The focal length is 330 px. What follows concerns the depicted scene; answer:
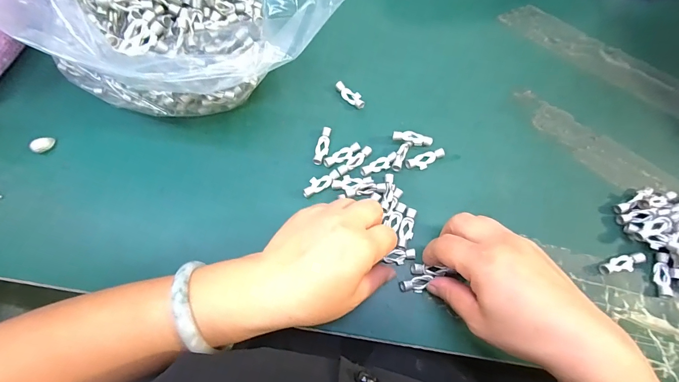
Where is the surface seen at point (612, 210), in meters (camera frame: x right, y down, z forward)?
(0.247, 0.018, 0.300)

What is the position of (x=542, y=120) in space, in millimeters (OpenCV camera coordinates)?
(202, -70, 330)

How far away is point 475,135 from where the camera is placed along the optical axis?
1.069ft

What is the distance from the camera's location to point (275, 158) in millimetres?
321

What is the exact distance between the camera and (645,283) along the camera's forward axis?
28.1 cm

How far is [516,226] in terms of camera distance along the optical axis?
0.304 m

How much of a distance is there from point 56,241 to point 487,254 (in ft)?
1.204

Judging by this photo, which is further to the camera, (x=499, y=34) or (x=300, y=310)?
(x=499, y=34)

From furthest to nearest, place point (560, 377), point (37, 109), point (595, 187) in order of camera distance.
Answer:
point (37, 109)
point (595, 187)
point (560, 377)

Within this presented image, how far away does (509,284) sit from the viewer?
20.4 cm

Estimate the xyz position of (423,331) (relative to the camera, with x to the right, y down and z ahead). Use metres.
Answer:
(0.070, 0.116, 0.274)

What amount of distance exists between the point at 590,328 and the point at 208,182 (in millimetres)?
307

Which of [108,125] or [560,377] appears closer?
[560,377]

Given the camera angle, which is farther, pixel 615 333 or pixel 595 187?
pixel 595 187

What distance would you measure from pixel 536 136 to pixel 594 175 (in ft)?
0.203

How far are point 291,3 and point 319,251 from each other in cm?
21.3

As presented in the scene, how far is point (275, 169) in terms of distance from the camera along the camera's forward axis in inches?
12.46

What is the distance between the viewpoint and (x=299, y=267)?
8.49 inches

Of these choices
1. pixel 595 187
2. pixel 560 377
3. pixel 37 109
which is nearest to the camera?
pixel 560 377

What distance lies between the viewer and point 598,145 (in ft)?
1.050

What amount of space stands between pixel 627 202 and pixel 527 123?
11.0 cm

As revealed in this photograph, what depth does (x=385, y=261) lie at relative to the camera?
0.289m

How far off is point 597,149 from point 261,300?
336 millimetres
